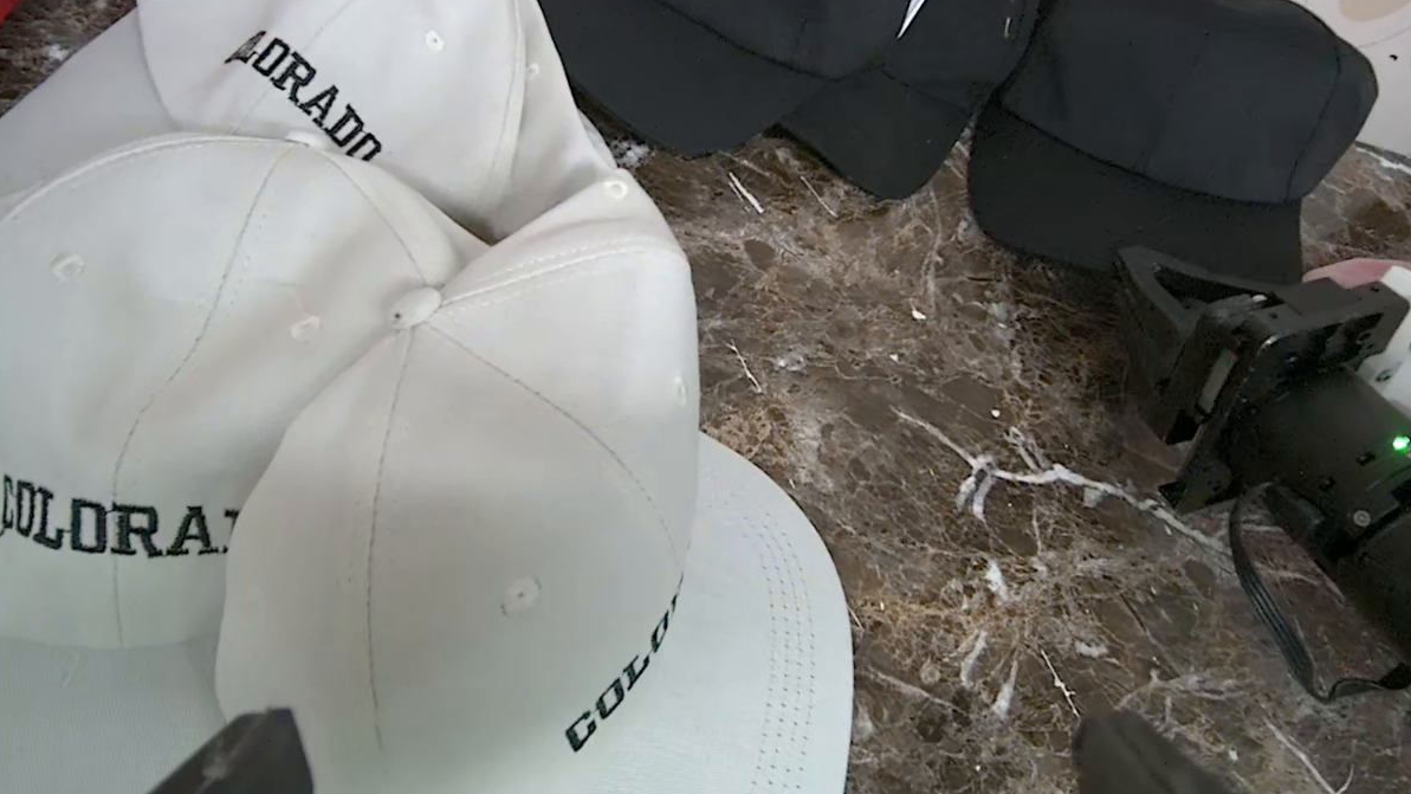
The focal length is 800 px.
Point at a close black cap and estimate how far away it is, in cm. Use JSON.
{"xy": [1185, 101], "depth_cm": 43.5}
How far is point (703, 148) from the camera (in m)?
0.372
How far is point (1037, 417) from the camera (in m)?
0.389
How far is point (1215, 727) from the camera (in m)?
0.331
